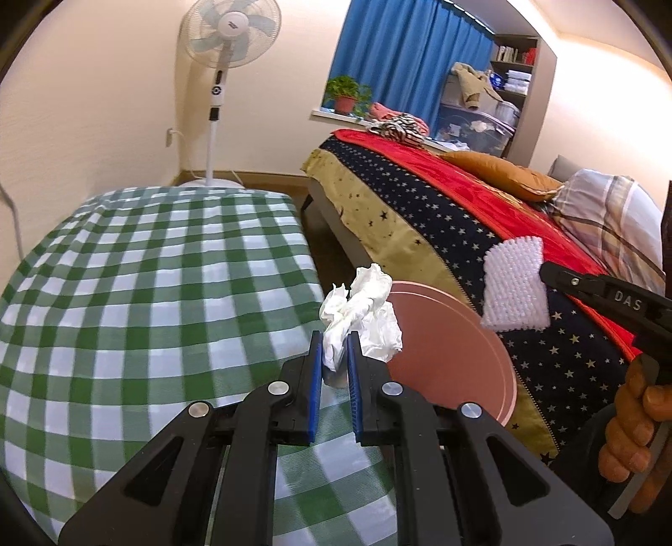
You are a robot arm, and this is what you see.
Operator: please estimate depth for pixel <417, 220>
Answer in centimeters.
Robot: 48.2 cm, roughly.
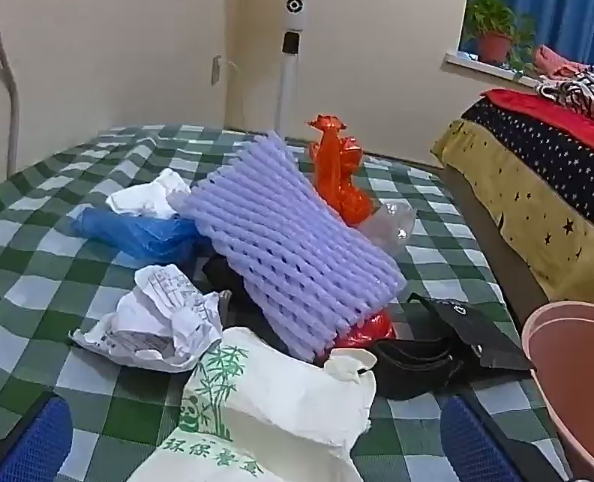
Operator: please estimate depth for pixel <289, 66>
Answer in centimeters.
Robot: 133.9 cm, roughly.
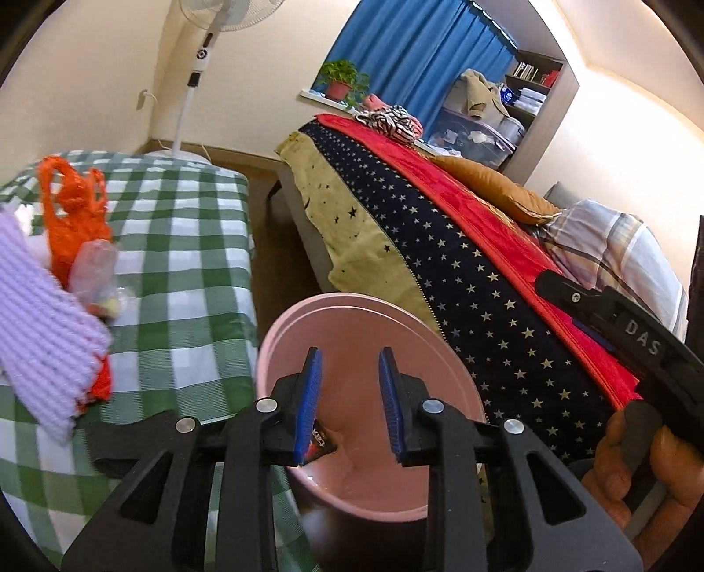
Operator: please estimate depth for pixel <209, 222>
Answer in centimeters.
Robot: 27.8 cm, roughly.
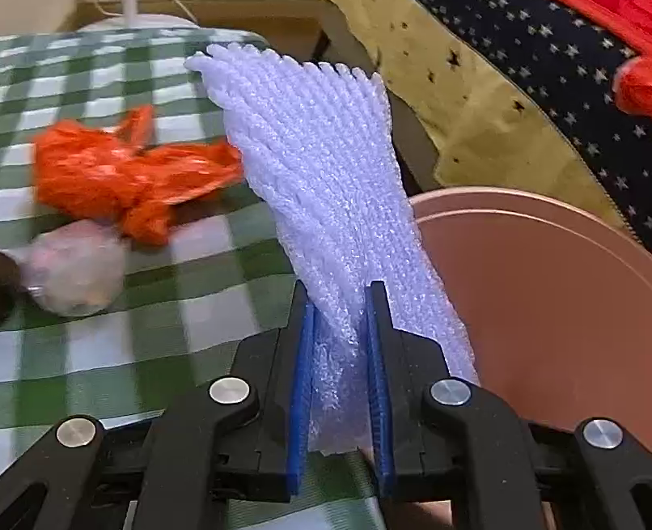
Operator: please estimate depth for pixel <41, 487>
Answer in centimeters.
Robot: 5.8 cm, roughly.
